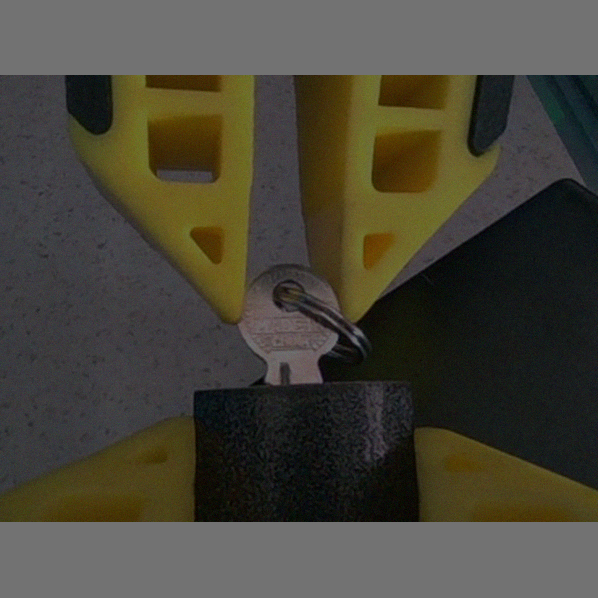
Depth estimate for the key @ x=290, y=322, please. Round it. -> 10 centimeters.
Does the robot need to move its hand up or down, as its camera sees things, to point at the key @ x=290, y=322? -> Up.
